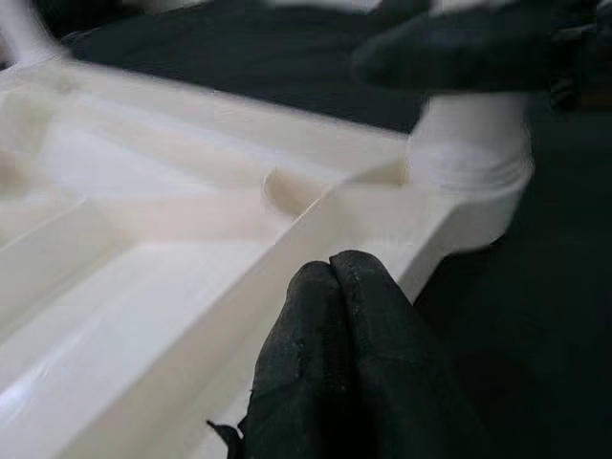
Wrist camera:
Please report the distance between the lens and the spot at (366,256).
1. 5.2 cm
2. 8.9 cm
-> 2
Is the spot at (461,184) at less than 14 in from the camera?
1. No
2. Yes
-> 2
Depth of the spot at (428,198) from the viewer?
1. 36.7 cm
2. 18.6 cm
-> 2
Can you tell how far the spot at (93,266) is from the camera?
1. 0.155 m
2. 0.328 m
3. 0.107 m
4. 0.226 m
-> 4
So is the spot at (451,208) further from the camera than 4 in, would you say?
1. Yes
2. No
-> 1
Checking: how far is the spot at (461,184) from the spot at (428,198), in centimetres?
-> 1.6 cm
